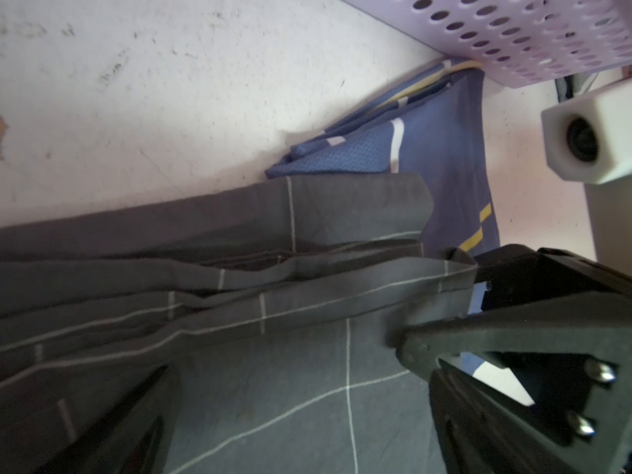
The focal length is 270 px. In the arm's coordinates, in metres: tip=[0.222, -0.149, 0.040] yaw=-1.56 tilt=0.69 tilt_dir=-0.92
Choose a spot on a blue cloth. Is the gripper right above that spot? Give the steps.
Blue cloth: at (432, 106)
Going straight down, the gripper lands at: (279, 360)
Error right in the image: about 0.100 m
Error up in the image: about 0.114 m
Image right, in the arm's axes = (cos(yaw), sin(yaw)) = (cos(-1.56), sin(-1.56)) = (0.011, -1.000)
Image up, in the arm's axes = (-sin(yaw), cos(yaw)) = (1.000, 0.011)
Move = error right * image right + error up * image up = 0.100 * (0.011, -1.000) + 0.114 * (1.000, 0.011) = (0.115, -0.099) m
Goal = tip + move = (0.222, -0.149) + (0.115, -0.099) = (0.337, -0.248) m
Length of the move = sqrt(0.115^2 + (-0.099)^2) = 0.152 m
Lined up (within 0.02 m)? 0.152 >= 0.02, so no
